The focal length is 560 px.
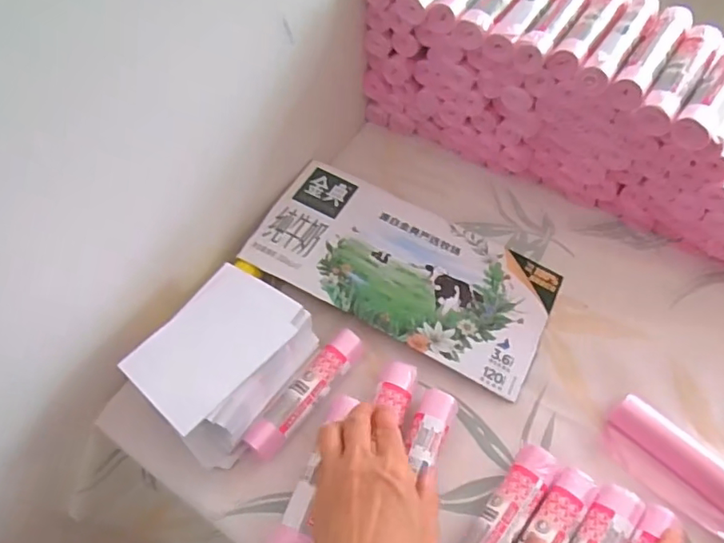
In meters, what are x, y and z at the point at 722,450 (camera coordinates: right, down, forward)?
(0.277, 0.138, 0.434)

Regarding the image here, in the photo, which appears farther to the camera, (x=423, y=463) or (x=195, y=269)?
(x=195, y=269)

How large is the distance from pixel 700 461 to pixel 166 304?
43.1 centimetres

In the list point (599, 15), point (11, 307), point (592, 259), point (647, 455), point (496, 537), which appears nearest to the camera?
point (11, 307)

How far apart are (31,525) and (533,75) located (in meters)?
0.559

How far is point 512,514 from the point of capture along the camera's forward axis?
396mm

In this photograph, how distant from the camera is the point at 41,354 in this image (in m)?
0.383

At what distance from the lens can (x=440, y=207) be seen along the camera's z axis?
0.570 meters

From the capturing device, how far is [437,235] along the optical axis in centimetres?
53.4

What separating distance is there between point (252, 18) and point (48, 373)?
30.3 cm

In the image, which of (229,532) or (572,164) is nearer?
(229,532)

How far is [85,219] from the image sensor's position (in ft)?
1.285

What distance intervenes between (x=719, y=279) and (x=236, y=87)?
1.500 ft

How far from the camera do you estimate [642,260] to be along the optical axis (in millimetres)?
531

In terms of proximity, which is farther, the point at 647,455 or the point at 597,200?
the point at 597,200

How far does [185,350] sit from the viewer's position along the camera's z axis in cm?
41.4

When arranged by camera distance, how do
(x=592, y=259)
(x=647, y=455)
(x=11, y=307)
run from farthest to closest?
1. (x=592, y=259)
2. (x=647, y=455)
3. (x=11, y=307)

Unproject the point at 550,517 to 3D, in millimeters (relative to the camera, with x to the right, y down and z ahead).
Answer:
(131, 172, 394)

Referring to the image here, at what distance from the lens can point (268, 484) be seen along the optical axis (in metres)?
0.436

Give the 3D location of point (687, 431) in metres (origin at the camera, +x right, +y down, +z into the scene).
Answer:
(0.256, 0.126, 0.445)

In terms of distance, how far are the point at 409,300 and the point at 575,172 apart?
0.673 ft

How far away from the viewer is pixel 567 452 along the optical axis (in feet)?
1.441

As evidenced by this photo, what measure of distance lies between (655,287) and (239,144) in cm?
39.1
